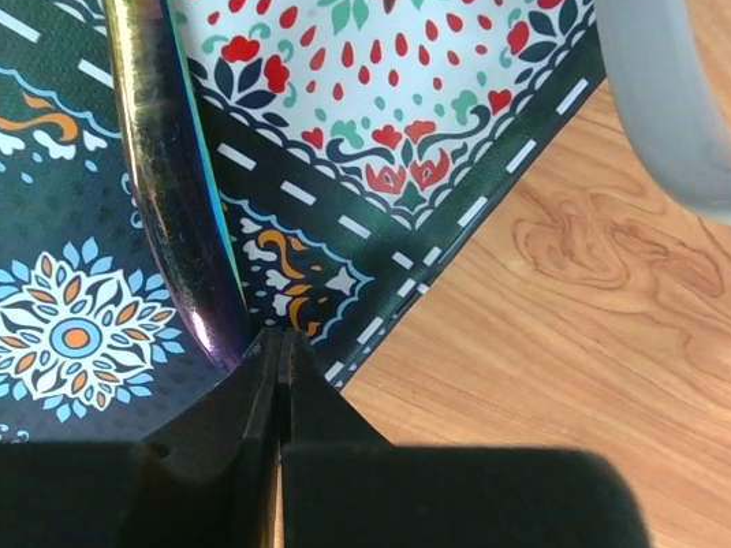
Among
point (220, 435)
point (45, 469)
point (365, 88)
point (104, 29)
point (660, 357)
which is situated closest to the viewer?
point (45, 469)

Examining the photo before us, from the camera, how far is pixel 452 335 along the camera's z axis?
0.17 meters

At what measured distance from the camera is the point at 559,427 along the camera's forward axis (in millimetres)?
208

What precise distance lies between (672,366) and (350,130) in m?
0.15

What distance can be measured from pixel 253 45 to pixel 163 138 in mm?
25

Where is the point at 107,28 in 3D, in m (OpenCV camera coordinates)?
(-0.047, -0.044, 0.101)

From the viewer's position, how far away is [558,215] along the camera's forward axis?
15.9cm

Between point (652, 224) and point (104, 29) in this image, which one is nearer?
point (104, 29)

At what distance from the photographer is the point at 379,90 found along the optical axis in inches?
4.88

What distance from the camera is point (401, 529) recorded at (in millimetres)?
31

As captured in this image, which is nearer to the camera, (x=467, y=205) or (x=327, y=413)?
(x=327, y=413)

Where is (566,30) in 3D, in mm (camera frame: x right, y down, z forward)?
(42, -51, 127)

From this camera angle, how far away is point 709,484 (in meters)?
0.26

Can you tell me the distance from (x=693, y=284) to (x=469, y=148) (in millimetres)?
99

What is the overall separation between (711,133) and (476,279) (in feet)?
0.27

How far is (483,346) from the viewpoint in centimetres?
17.7

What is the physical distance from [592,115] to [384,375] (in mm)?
87

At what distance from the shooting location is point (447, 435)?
19.4cm

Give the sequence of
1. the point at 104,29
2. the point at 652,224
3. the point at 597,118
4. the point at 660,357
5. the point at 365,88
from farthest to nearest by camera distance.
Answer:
1. the point at 660,357
2. the point at 652,224
3. the point at 597,118
4. the point at 365,88
5. the point at 104,29

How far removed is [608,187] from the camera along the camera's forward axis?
0.16m

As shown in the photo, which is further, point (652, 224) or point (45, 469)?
point (652, 224)

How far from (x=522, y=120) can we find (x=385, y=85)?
3.2 centimetres

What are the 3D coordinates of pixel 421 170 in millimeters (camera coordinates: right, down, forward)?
(12, -23, 134)
